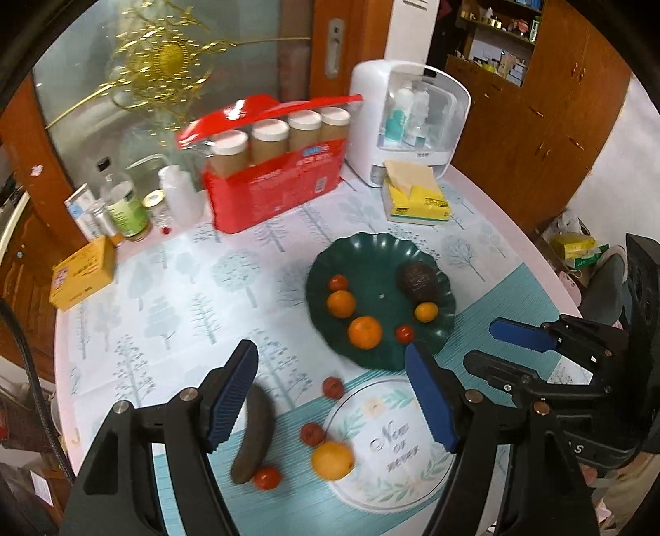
the surface at (373, 112) or the striped teal mat at (297, 486) nearer to camera
Answer in a sentence.
=> In this photo, of the surface at (373, 112) and the striped teal mat at (297, 486), the one closer to the camera is the striped teal mat at (297, 486).
Compare the surface at (503, 385) with the surface at (461, 155): which one is closer to the camera? Answer in a sentence.
=> Looking at the surface at (503, 385) and the surface at (461, 155), what sits nearer the lens is the surface at (503, 385).
Find the depth of the surface at (156, 158). Answer in a sentence.
=> From the viewpoint of this photo, the surface at (156, 158) is 34.1 centimeters away.
Can you tell how far the surface at (230, 470) is from the camera? Answer in a sentence.
=> In this image, the depth of the surface at (230, 470) is roughly 22.8 centimeters.
I'd like to know the distance between the surface at (156, 158) and the surface at (337, 133). Reply in plain English.
=> Straight-line distance, the surface at (156, 158) to the surface at (337, 133): 33.4 centimeters.
Give the depth of the surface at (451, 334) relative to the camera. Answer in a sentence.
=> The image puts the surface at (451, 334) at a depth of 37.1 centimeters.
From where this photo was taken, how far away is the surface at (337, 133)? Answer in a sentence.
=> The camera is separated from the surface at (337, 133) by 39.7 centimeters.
